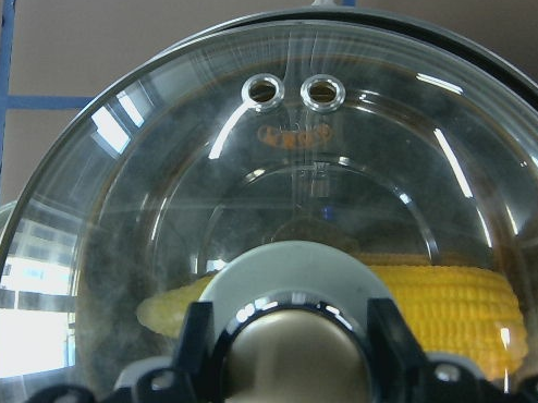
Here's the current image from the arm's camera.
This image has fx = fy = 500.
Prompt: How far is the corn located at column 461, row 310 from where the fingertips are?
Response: 9.2 cm.

